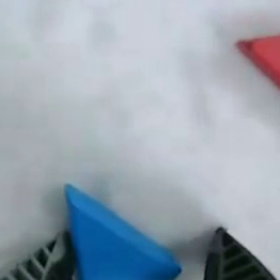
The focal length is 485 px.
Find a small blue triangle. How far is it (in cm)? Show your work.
Position in the image: (115, 275)
Edges: (78, 276), (176, 259)
Size in the image = sqrt((176 - 78)**2 + (276 - 259)**2) = 99 px
Real size ~ 2.7 cm
Depth = focal length * real size / size in the image = 485 * 2.7 / 99 = 13.2 cm
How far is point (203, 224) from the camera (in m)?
0.135
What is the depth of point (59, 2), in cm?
11.4
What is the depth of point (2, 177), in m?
0.129
